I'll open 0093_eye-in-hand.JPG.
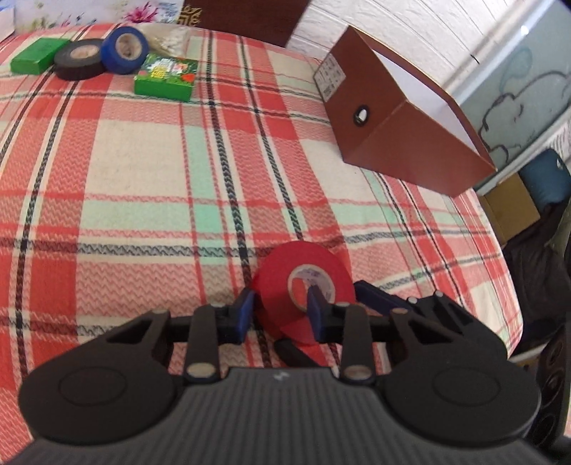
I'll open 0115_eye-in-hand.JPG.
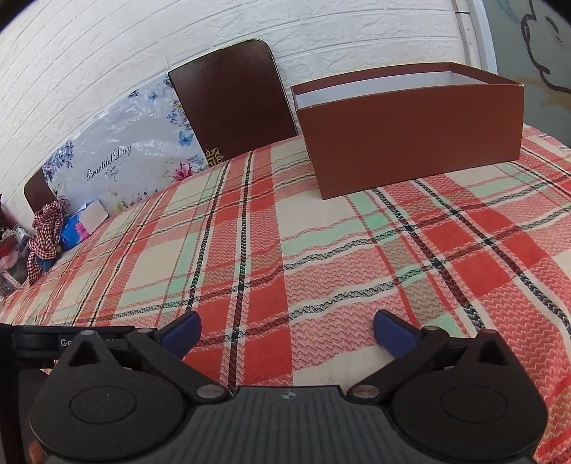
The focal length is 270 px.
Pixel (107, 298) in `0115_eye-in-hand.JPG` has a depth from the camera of 0.27 meters.
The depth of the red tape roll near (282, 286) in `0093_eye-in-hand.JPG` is 0.16 meters.
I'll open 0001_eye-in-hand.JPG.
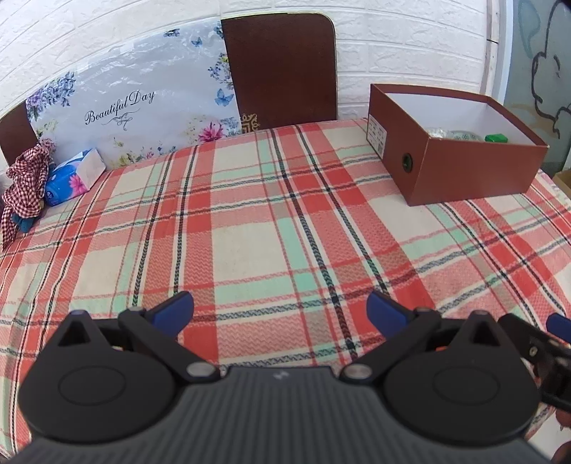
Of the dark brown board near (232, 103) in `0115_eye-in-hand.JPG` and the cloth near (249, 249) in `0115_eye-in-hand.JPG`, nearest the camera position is the cloth.
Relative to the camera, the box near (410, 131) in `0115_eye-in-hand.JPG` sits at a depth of 0.23 meters.
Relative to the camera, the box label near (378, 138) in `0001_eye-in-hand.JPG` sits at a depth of 0.39 meters.
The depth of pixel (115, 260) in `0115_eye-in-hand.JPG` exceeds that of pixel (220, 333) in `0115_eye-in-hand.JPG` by 0.17 meters.
